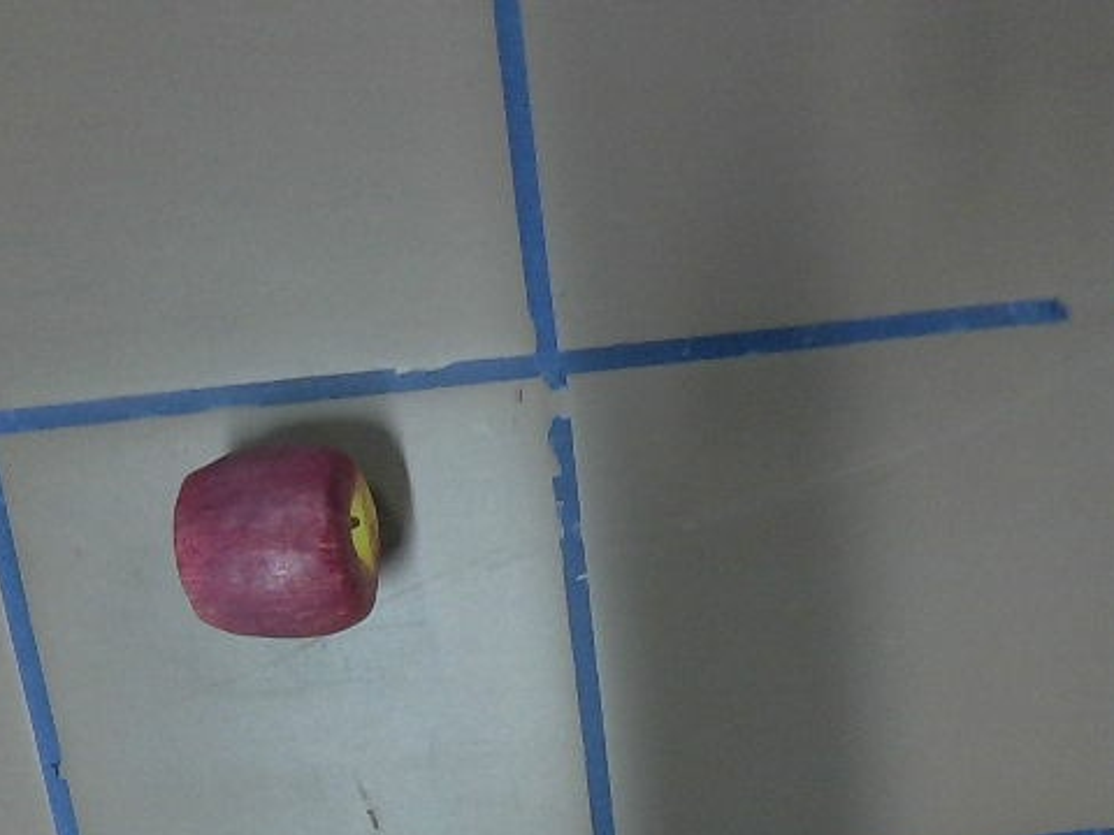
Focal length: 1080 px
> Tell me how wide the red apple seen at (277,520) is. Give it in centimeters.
Approx. 7.5 cm.
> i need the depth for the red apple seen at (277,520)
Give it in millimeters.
Approx. 385 mm.
